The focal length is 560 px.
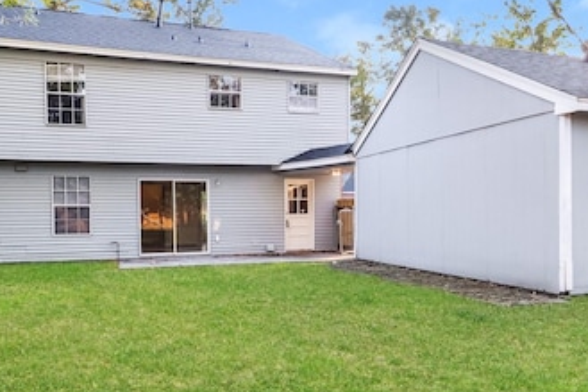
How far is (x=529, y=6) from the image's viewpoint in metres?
22.9

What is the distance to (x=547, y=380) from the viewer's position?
3958 millimetres

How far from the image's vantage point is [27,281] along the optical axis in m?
9.47

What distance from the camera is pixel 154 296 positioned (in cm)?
781

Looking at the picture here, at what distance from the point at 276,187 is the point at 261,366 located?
35.4ft

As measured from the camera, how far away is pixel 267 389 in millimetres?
3893

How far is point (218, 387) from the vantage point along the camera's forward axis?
12.9ft

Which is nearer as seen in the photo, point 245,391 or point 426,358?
point 245,391

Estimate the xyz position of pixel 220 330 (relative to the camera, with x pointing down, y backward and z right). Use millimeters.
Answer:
(1349, -5688, -730)

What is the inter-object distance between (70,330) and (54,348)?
0.73 metres

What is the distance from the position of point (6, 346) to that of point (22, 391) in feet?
4.57

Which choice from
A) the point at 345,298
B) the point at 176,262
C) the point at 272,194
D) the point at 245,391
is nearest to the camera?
the point at 245,391

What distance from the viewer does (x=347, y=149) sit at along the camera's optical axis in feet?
42.1

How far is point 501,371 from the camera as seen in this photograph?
417 centimetres

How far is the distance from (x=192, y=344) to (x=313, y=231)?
10.5 metres

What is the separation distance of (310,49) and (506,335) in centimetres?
1294

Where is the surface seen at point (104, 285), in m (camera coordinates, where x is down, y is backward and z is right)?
(1.40, -8.93, -2.96)

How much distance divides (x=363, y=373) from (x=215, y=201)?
10735 millimetres

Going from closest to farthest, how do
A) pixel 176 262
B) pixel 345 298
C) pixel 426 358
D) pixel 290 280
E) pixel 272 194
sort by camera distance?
pixel 426 358
pixel 345 298
pixel 290 280
pixel 176 262
pixel 272 194

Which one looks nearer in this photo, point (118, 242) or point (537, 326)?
point (537, 326)

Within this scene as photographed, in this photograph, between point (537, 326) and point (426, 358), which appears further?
point (537, 326)

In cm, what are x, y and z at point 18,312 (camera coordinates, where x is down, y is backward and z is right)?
(137, -675, -323)

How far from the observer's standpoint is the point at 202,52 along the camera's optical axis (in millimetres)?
14045
